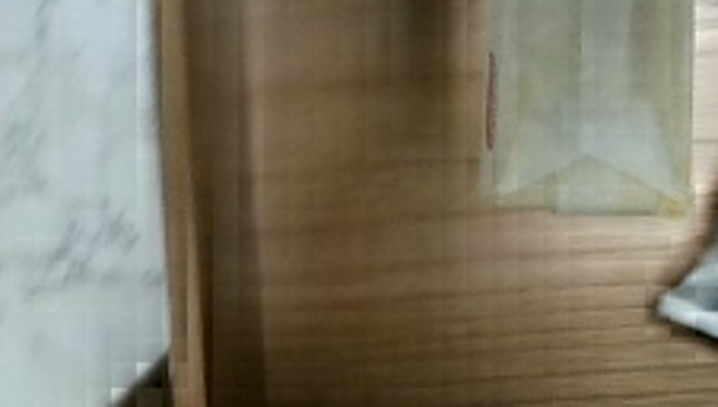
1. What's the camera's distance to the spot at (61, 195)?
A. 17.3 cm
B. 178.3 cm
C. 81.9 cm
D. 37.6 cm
D.
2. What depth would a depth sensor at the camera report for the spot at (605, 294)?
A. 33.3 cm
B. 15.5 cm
A.
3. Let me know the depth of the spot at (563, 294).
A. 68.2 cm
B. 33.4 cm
B.
